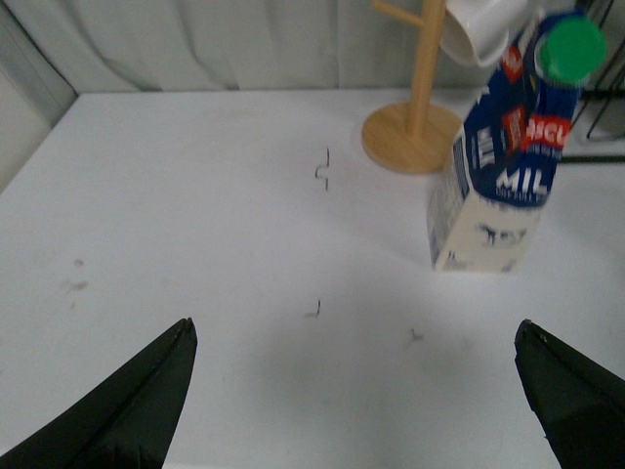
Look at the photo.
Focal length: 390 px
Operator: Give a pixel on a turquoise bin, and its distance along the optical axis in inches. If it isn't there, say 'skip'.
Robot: skip
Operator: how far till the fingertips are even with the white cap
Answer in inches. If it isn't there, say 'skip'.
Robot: skip
